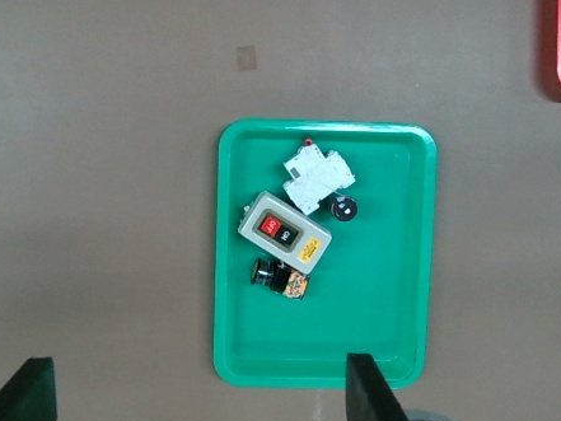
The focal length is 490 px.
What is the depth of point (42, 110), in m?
0.606
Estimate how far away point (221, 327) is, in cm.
60.1
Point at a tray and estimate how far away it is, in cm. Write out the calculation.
Position in the image: (364, 305)
Opposite edges: (320, 386), (328, 122)
Span in the image = √((328 − 320)² + (386 − 122)²) = 264 px
Real span ≈ 32.7 cm
Distance = focal length × real span / span in the image = 490 × 32.7 / 264 = 60.7 cm
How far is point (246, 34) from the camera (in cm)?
60.3
